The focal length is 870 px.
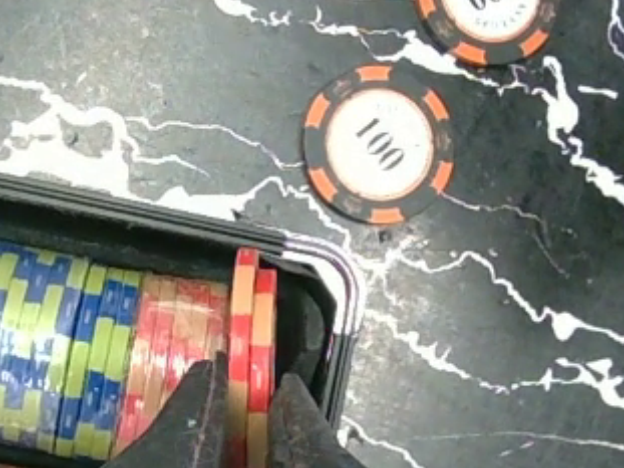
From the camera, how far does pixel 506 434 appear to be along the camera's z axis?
0.228 metres

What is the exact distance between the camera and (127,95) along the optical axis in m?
0.211

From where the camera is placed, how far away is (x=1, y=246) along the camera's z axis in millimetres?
164

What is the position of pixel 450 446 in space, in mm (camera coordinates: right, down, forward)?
(36, 55, 224)

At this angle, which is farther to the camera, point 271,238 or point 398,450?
point 398,450

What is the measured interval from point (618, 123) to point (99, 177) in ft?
0.456

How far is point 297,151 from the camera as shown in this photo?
0.220 metres

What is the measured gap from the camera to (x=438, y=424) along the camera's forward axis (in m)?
0.224

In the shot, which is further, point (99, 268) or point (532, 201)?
point (532, 201)

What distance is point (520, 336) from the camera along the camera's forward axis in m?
0.231

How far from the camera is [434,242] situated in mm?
227

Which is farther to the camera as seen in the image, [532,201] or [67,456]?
[532,201]

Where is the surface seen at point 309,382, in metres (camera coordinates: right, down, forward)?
(-0.001, 0.030, 0.176)

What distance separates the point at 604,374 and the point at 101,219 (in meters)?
0.142

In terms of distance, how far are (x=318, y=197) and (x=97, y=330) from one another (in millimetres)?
79

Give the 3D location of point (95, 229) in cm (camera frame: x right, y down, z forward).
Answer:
(-4.5, -0.1, 17.6)

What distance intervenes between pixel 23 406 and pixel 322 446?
7.4 centimetres

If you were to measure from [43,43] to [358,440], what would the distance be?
12.4 centimetres

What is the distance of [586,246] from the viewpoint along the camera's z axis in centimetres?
23.7

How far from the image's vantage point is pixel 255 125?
8.57 inches

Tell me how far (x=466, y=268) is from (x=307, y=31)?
73mm
